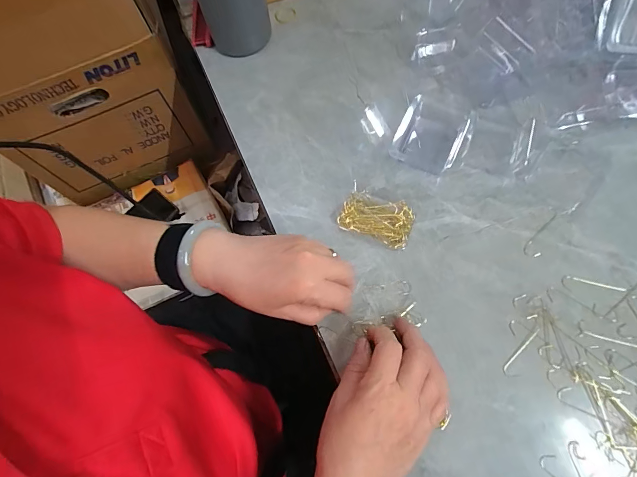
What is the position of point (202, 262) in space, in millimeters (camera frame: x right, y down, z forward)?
(-97, 20, 292)

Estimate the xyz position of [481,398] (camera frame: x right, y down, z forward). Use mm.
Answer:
(144, 141, 307)

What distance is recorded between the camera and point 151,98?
2.003 feet

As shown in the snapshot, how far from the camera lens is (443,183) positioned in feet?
1.269

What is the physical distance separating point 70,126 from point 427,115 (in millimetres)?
573

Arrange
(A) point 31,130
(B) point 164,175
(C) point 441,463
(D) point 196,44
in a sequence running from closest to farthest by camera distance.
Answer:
(C) point 441,463 → (D) point 196,44 → (A) point 31,130 → (B) point 164,175

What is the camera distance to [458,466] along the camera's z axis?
290 millimetres

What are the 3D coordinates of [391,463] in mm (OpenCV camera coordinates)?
(55, 169, 262)

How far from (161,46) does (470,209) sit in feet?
1.693

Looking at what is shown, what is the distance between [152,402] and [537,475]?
304 millimetres

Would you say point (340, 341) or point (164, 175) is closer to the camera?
point (340, 341)

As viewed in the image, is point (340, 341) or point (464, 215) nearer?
point (340, 341)

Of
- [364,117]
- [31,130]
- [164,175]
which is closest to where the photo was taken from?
[364,117]

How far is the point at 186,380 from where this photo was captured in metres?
0.265

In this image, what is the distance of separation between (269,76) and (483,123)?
0.275 m

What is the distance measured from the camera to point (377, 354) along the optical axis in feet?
0.914

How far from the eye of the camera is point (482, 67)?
43.4cm

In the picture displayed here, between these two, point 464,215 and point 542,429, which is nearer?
point 542,429

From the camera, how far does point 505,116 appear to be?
41.5cm

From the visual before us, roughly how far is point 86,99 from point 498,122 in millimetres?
643

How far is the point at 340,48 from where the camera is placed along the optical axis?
1.547 ft

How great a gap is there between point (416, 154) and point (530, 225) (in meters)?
0.142

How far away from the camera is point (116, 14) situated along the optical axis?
473 mm
